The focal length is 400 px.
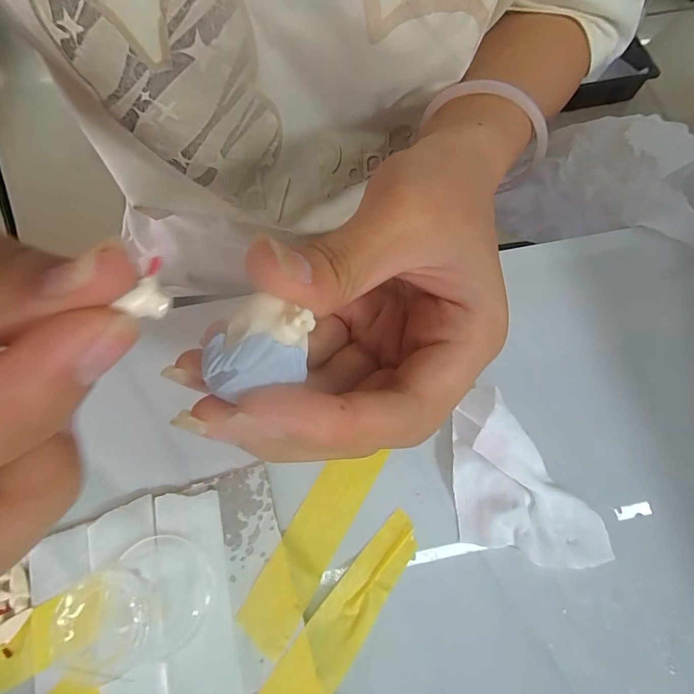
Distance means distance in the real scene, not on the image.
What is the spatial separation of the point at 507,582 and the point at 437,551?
2.6 cm

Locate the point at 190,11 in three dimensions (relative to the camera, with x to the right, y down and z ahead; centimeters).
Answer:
(-6.2, -13.4, 16.1)

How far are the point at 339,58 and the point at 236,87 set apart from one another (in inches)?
1.97

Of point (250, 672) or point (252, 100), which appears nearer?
point (250, 672)

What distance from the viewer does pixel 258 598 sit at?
0.464ft

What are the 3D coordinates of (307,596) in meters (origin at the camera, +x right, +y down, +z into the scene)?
(-0.014, 0.087, 0.141)

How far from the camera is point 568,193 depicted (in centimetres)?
22.6

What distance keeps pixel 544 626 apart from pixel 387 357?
111mm

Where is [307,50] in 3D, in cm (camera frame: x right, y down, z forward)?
(-1.8, -13.5, 18.3)

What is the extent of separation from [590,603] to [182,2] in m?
0.272

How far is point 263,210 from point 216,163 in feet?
0.157

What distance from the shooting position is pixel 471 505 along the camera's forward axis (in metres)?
0.151

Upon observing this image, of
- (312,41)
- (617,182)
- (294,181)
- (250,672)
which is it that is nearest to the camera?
(250,672)

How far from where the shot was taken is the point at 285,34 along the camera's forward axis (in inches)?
6.94

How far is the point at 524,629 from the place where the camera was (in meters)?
0.142

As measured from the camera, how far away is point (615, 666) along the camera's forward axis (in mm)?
139

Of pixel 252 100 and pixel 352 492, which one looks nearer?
pixel 352 492

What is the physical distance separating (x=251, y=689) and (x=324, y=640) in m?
0.027

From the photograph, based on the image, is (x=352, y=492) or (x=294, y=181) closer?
(x=352, y=492)

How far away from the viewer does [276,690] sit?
13.3 centimetres

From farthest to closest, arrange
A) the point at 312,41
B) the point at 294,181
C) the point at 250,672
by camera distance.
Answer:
the point at 294,181 > the point at 312,41 > the point at 250,672

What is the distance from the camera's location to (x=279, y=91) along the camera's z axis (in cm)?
20.3

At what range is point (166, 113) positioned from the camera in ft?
0.630
